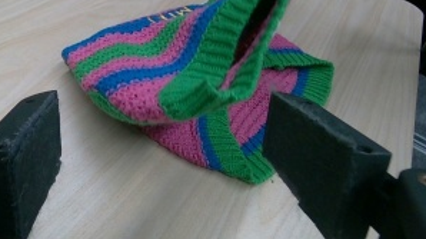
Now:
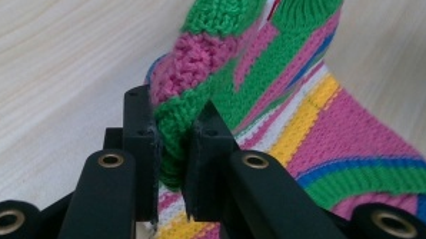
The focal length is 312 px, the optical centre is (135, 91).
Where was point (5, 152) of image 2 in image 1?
out of view
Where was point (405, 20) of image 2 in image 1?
out of view
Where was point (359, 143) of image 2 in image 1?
hidden
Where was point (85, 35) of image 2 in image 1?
out of view
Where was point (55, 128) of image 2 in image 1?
[6, 30]
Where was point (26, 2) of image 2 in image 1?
out of view
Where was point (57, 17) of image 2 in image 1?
out of view
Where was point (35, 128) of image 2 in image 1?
out of view
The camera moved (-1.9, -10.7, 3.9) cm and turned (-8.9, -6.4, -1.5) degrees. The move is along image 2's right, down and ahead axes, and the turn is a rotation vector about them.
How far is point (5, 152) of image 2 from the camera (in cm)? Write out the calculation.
In image 1: out of view, so can't triangulate
Depth by eye: about 18.2 cm
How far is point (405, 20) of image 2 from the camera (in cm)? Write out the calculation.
In image 1: out of view, so can't triangulate
Depth by eye: about 27.7 cm
